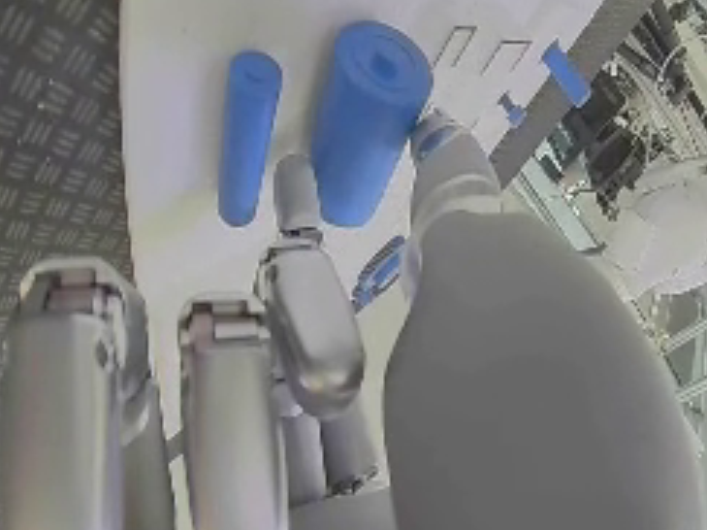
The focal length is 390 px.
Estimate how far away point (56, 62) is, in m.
0.062
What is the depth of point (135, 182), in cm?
10.0
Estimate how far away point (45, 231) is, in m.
0.086
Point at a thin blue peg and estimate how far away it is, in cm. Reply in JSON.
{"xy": [251, 132], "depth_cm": 9.9}
